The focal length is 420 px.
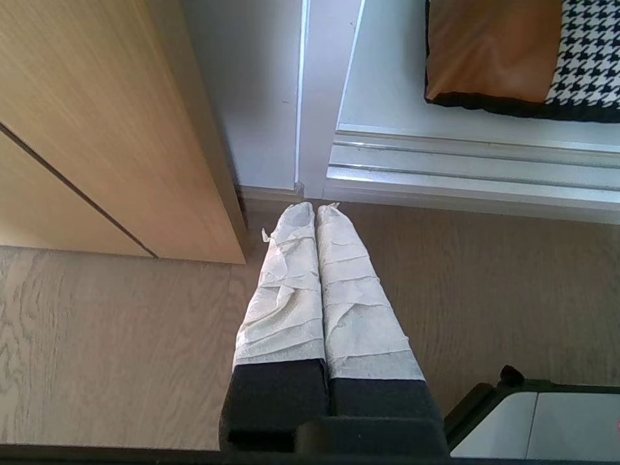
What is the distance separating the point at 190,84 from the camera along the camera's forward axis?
27.7 centimetres

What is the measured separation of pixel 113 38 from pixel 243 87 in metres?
0.231

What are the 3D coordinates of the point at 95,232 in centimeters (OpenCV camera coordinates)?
(-29.7, 0.0, 55.9)

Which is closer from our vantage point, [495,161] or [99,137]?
[99,137]

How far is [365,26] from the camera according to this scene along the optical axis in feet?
2.551

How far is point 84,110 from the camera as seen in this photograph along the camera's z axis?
278mm

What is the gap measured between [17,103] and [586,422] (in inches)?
22.47

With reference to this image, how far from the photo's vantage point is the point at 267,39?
37.1 centimetres

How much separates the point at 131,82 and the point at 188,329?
491 mm

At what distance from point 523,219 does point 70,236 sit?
741 millimetres

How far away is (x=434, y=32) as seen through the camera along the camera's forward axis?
2.260 ft

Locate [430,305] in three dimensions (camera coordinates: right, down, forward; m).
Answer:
(0.195, 0.120, 0.710)

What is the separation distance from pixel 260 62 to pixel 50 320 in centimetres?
54.4

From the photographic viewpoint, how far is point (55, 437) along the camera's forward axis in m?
0.600

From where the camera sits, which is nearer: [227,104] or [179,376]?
[227,104]

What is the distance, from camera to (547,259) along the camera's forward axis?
75.0cm

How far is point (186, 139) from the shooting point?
31.0 centimetres

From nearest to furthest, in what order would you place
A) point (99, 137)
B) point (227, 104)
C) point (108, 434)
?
1. point (99, 137)
2. point (227, 104)
3. point (108, 434)

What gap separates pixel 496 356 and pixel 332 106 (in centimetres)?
48.0

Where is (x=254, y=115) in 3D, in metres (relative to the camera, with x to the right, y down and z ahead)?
(-0.066, -0.136, 0.488)

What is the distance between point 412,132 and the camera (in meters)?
0.730

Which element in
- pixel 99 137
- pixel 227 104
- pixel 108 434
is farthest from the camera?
pixel 108 434

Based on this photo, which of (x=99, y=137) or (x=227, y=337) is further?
(x=227, y=337)
